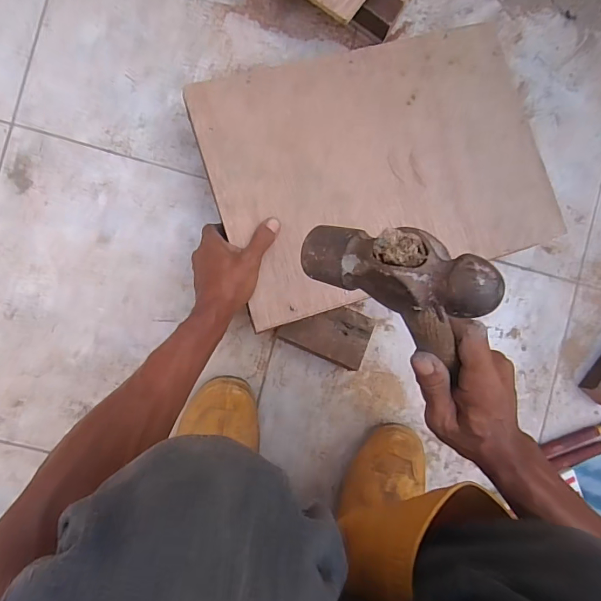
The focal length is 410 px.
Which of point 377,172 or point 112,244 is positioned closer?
point 377,172

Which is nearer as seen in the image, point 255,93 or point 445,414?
point 445,414

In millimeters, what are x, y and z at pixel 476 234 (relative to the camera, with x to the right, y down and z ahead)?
(213, -80, 498)

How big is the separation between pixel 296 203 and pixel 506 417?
0.989ft

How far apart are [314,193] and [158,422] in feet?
0.961

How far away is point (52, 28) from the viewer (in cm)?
53.7

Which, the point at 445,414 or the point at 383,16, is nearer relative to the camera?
the point at 445,414

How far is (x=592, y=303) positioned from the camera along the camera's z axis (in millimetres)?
594

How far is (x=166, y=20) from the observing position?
552mm

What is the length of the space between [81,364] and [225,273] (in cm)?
26.0

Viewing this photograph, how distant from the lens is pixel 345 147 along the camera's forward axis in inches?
18.93

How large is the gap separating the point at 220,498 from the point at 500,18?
71.7 centimetres

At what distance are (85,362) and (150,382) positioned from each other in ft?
0.801

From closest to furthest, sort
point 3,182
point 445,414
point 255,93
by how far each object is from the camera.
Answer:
point 445,414 → point 255,93 → point 3,182

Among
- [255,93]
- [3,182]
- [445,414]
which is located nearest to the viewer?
[445,414]

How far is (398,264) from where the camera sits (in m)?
0.221

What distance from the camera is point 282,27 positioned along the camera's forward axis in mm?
560

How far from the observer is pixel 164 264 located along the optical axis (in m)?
0.548

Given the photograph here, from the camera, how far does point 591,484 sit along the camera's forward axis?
595 millimetres

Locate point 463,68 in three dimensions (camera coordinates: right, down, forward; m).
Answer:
(0.205, -0.293, 0.518)

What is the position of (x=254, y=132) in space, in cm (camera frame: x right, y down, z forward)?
(-5.3, -19.4, 47.3)

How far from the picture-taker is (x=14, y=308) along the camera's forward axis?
532 millimetres

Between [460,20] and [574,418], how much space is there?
0.585 meters
